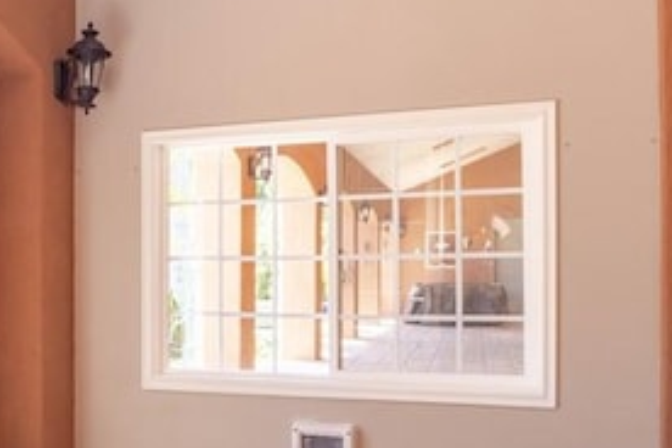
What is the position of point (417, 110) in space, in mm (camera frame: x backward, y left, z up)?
(-3559, -337, 507)

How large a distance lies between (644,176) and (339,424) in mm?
1687

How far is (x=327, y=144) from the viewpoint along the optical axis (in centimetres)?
370

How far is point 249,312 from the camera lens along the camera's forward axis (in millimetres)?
3760

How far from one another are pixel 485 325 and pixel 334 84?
1335 mm

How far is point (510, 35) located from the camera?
353 cm

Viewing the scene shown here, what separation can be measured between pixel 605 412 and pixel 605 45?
5.12 feet

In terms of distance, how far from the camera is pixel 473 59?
355 centimetres

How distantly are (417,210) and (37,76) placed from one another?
196cm

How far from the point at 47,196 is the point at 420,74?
1874 mm

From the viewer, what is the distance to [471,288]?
3657 millimetres

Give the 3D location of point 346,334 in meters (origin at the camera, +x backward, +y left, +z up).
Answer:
(-3.69, -0.03, -0.55)

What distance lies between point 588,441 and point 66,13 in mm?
3225

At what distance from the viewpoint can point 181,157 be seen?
3861 mm

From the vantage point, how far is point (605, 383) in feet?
11.2

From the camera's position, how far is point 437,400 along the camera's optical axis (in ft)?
11.5

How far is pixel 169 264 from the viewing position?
381 centimetres

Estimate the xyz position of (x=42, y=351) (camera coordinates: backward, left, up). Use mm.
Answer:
(-3441, 1464, -637)
